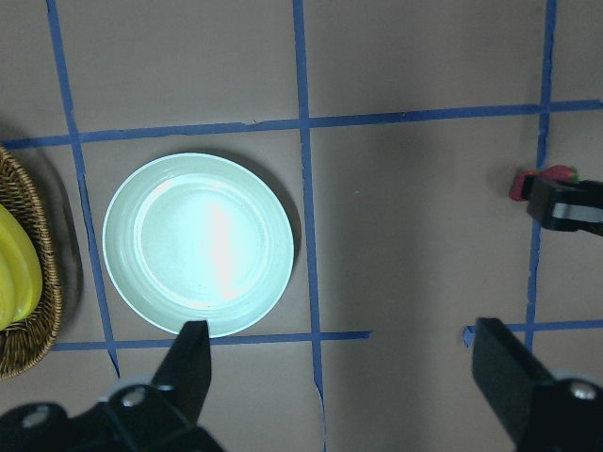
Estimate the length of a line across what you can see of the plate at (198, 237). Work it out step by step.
Real size: about 19.7 cm
Opposite edges: (103, 245), (292, 245)
Size in the image = 292 - 103 = 189 px
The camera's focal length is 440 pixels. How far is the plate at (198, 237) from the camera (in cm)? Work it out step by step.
Distance = focal length * real size / size in the image = 440 * 19.7 / 189 = 45.9 cm
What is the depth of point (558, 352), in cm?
49.6
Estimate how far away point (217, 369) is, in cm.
51.3
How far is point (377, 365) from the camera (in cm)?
50.6
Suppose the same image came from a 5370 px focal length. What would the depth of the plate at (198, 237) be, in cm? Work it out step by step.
Distance = focal length * real size / size in the image = 5370 * 19.7 / 189 = 559.7 cm
